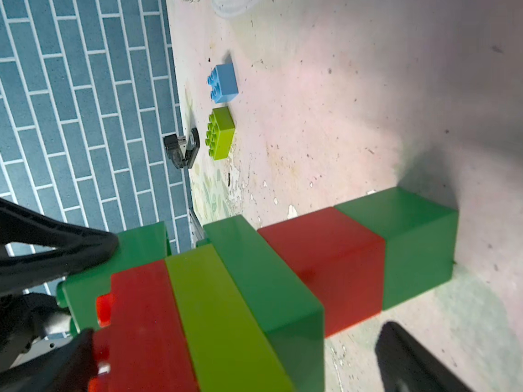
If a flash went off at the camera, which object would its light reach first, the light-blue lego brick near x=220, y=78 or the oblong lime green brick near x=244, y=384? the oblong lime green brick
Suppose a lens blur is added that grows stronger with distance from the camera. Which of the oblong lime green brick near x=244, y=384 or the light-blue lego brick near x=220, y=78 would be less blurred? the oblong lime green brick
